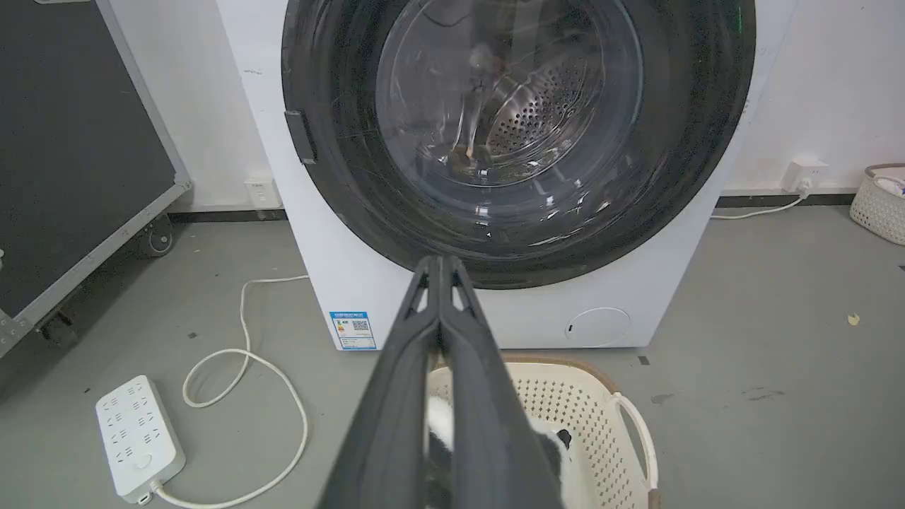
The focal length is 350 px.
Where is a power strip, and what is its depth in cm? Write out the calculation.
Location: (146, 458)
Endpoints: (107, 455), (171, 427)
Span in pixels = sqrt((171 - 107)^2 + (455 - 427)^2) = 70 px
Actual span: about 10.7 cm
Distance = focal length * actual span / span in pixels = 350 * 10.7 / 70 = 53.5 cm
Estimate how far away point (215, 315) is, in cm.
81.7
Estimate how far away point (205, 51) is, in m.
0.851
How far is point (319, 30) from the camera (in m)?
0.336
